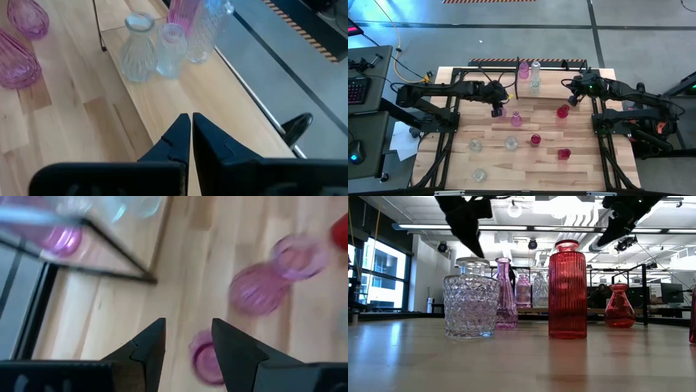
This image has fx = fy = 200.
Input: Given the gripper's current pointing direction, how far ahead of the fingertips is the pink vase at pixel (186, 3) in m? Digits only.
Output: 0.271
